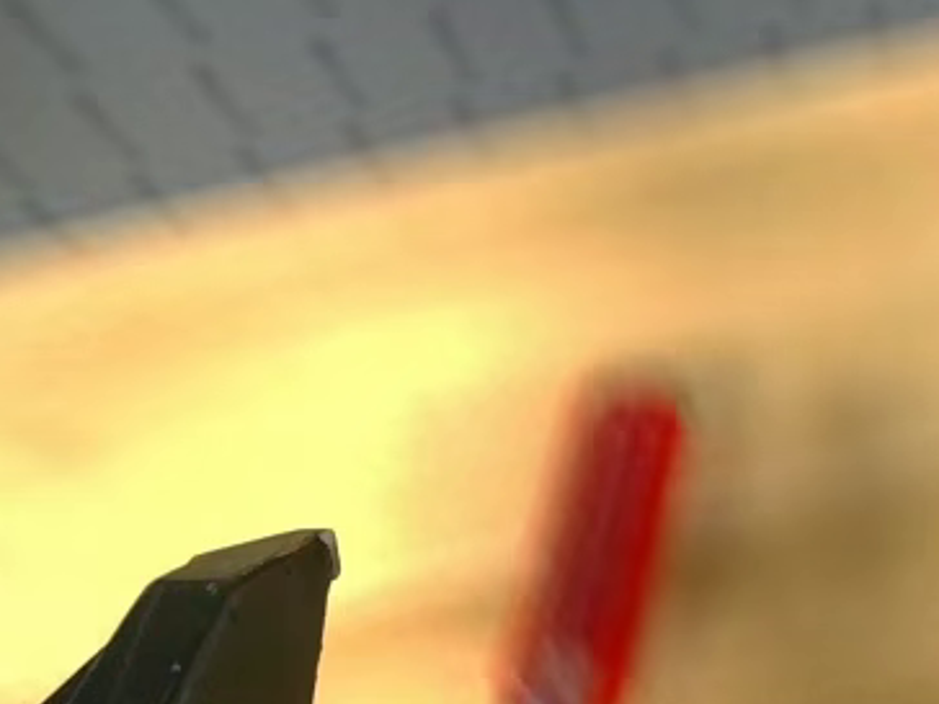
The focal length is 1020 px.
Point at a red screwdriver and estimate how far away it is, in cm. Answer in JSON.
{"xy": [568, 671], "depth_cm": 17.1}
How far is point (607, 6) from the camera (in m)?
0.205
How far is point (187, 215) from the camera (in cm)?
22.8
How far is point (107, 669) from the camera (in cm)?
7.2
